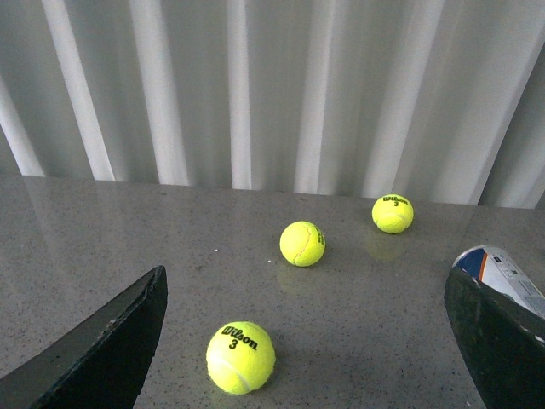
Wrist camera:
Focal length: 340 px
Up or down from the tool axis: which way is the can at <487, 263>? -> down
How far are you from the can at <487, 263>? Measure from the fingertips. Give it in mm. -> around 356 millimetres
